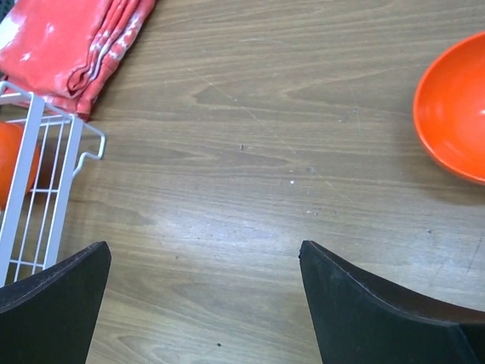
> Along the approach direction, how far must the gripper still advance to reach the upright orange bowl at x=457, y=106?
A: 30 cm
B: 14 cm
B: 14 cm
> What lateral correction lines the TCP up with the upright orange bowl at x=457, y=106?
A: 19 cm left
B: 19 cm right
B: 19 cm right
